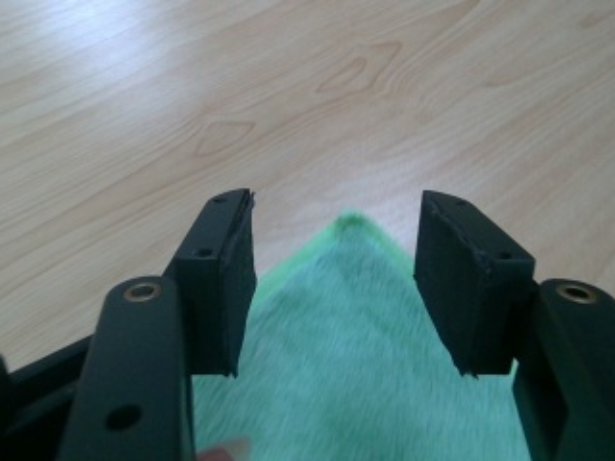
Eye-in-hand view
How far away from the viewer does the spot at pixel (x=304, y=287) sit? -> 15.5cm.
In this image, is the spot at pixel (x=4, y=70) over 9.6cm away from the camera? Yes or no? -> Yes.
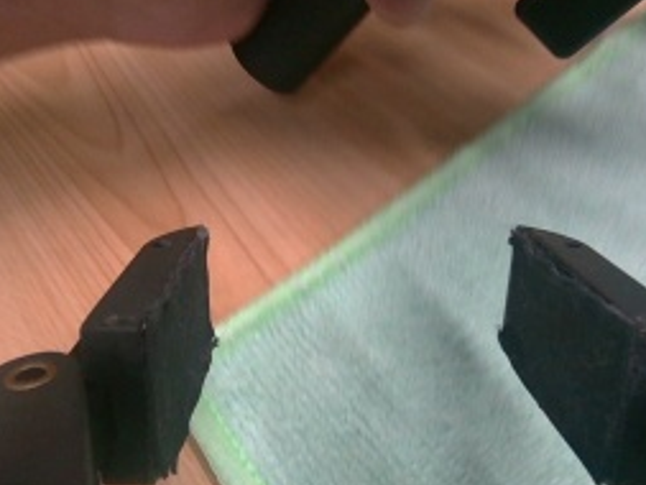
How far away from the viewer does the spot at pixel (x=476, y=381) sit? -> 12.2cm.
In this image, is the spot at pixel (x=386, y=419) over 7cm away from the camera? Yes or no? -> Yes.
